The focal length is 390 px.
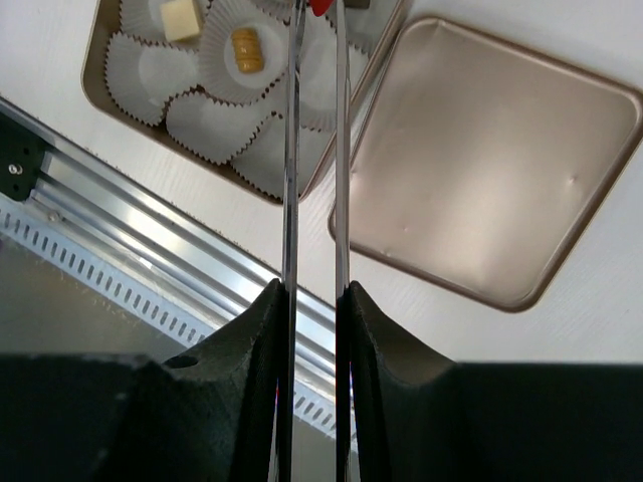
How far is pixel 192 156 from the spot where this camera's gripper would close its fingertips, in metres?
0.193

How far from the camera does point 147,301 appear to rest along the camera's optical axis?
1.299ft

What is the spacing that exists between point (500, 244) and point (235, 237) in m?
0.228

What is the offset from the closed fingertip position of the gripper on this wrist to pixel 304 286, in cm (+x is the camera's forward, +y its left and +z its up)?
(21.3, 1.4, -2.4)

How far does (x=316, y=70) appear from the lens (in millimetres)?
297

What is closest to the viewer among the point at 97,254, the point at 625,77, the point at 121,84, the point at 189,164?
the point at 625,77

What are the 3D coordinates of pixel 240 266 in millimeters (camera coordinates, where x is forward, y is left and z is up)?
(368, 77, -24)

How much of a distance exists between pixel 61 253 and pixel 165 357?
150mm

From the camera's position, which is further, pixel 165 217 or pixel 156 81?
pixel 165 217

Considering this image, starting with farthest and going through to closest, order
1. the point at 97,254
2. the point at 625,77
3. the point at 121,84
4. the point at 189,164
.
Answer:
the point at 97,254
the point at 189,164
the point at 121,84
the point at 625,77

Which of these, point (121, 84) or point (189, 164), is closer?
point (121, 84)

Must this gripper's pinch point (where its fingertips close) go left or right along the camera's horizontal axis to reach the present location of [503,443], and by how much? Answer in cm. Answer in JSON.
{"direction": "right", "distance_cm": 1.7}

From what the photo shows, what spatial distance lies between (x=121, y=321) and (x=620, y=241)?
0.462m

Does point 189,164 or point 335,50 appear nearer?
point 335,50

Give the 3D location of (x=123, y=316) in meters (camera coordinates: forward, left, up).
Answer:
(0.407, 0.208, -0.080)

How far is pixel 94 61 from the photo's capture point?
11.12 inches

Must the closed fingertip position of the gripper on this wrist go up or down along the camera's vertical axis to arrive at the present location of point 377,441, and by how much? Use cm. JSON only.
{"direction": "down", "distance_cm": 1.6}

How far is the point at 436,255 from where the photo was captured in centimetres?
32.9

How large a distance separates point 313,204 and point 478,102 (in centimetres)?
14.9

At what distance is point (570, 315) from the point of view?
326 millimetres

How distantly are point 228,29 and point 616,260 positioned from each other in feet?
1.139

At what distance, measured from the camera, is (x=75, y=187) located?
37.2 centimetres

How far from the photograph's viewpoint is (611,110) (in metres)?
0.274

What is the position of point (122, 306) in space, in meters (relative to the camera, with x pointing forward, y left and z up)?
(0.403, 0.207, -0.068)

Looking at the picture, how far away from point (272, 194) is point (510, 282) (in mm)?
208

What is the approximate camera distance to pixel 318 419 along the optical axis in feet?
1.323

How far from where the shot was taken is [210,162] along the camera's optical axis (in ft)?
0.993
